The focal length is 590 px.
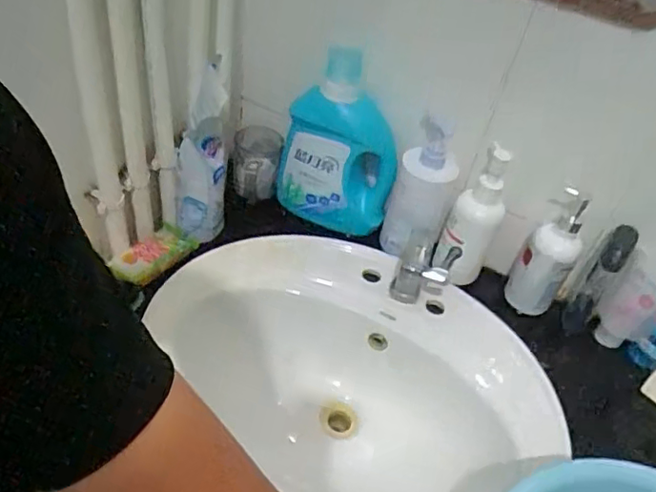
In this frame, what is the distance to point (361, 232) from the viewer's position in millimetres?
931

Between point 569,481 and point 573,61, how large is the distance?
0.445m

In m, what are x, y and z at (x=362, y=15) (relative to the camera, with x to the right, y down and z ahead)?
(0.044, -0.291, 0.743)

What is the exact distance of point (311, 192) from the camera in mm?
925

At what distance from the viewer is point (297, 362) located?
852 millimetres

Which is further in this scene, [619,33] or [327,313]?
[327,313]

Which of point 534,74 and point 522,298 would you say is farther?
point 522,298

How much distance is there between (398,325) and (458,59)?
14.08 inches

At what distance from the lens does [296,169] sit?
913 millimetres

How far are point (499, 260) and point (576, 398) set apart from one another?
22.8 centimetres

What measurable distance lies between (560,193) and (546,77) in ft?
0.559

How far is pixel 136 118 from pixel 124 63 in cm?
7.8

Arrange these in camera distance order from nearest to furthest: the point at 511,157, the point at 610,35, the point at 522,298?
the point at 610,35 → the point at 511,157 → the point at 522,298

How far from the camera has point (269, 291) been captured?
83.4cm

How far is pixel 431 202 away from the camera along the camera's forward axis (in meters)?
0.845

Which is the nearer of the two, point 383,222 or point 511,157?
point 511,157

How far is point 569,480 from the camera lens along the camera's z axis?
1.872ft

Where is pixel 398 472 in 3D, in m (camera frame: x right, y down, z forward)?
(0.098, 0.318, 0.825)

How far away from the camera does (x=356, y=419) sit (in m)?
0.842

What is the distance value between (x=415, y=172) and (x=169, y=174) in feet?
1.141

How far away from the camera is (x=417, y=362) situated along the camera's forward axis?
0.814 m

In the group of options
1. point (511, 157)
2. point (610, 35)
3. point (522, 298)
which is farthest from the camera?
point (522, 298)

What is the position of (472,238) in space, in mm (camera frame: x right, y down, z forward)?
(210, -10, 853)
